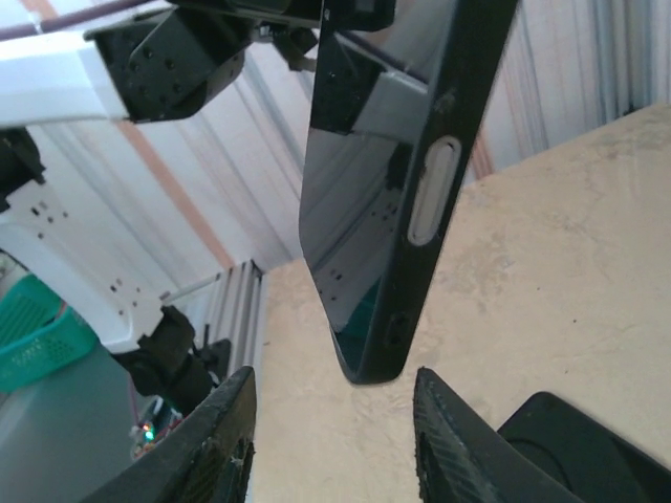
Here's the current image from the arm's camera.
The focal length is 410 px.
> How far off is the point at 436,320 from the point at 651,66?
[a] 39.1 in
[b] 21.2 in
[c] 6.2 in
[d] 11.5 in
b
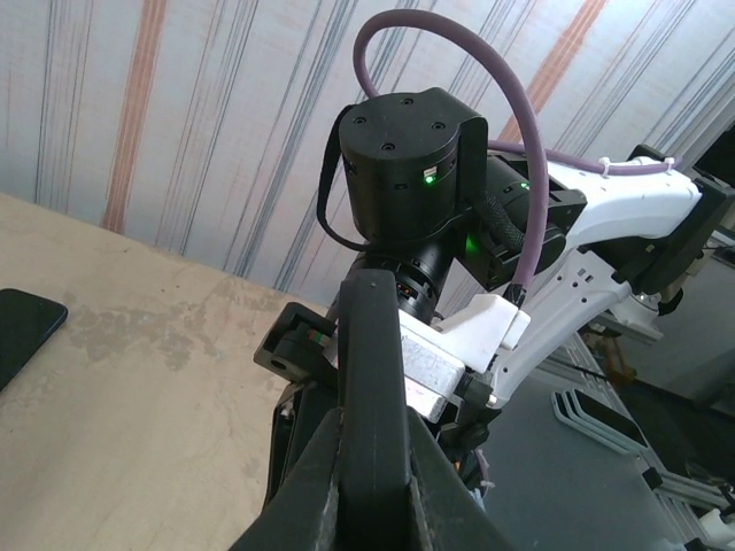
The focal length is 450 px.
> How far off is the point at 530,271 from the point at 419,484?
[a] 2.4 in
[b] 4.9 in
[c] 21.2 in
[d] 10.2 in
b
